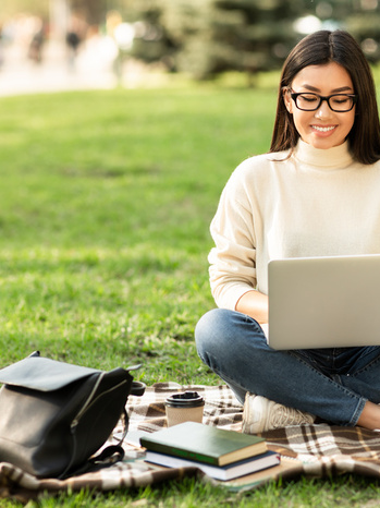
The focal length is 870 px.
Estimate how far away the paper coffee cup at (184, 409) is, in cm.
326.0
